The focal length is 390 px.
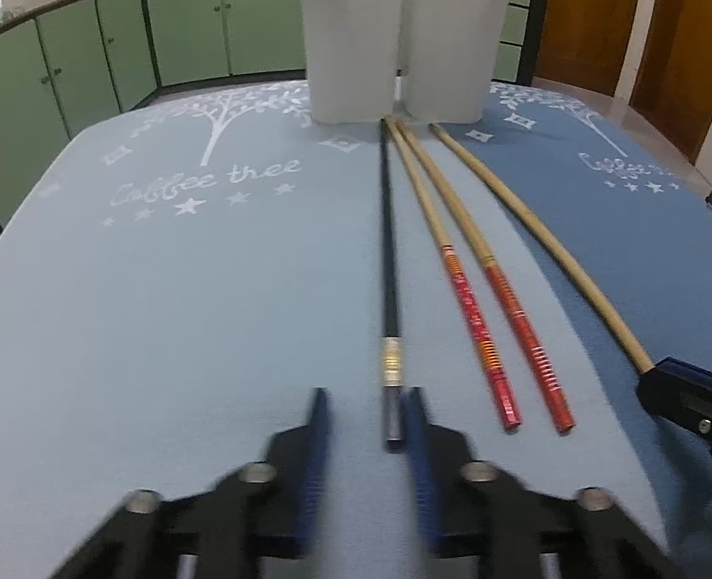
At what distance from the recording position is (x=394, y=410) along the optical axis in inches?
4.85

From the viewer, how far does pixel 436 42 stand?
0.230 meters

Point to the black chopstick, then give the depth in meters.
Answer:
[387,248], 0.174 meters

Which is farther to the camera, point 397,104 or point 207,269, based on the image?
point 397,104

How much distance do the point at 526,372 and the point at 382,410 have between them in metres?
0.058

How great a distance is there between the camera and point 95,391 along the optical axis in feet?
0.415

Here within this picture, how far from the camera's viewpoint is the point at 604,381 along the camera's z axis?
0.426 feet

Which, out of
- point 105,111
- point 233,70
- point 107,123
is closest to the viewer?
point 107,123

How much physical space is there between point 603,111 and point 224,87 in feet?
7.396

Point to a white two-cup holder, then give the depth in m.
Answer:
(402,55), 0.244 m

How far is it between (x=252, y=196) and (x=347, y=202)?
0.055 m

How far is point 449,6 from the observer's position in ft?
0.675

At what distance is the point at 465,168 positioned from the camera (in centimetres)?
23.0

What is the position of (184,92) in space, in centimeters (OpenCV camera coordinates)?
(-99.1, -113.5, 185.7)

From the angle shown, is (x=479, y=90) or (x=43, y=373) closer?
(x=43, y=373)

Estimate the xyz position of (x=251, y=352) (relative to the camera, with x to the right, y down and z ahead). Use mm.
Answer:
(-40, 24, 142)

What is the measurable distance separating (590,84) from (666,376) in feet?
9.800

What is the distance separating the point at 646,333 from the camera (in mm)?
144

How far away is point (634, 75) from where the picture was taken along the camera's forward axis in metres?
1.899
